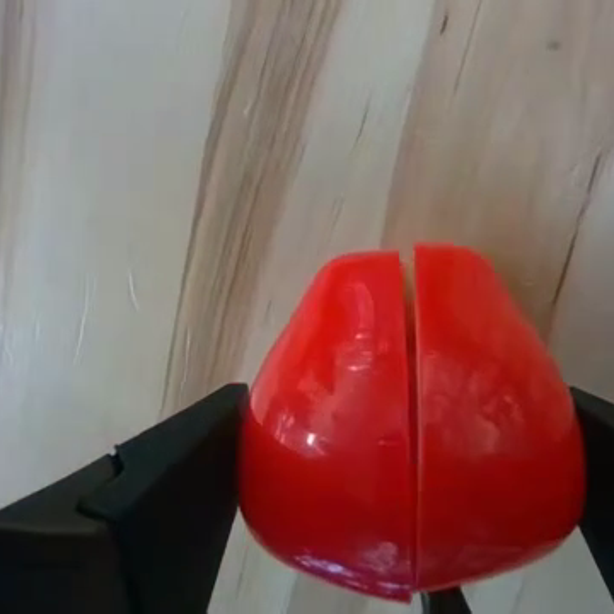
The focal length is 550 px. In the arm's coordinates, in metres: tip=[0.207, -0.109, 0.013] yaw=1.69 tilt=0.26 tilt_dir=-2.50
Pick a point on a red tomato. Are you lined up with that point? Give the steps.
Red tomato: pixel (410, 457)
Where the gripper would land: (400, 408)
Offset right in the picture ~ 0.002 m
Offset up in the picture ~ 0.003 m
Picture right, in the arm's axes = (cos(yaw), sin(yaw)) = (cos(1.69), sin(1.69)) = (-0.119, 0.993)
Picture up, in the arm's axes = (-sin(yaw), cos(yaw)) = (-0.993, -0.119)
Move = offset right * picture right + offset up * picture up = 0.002 * (-0.119, 0.993) + 0.003 * (-0.993, -0.119) = (-0.003, 0.002) m
New position = tip + move = (0.207, -0.109) + (-0.003, 0.002) = (0.204, -0.107) m
Distance to move = sqrt((-0.003)**2 + 0.002**2) = 0.004 m
Lined up (within 0.02 m)? 0.004 < 0.02, so yes
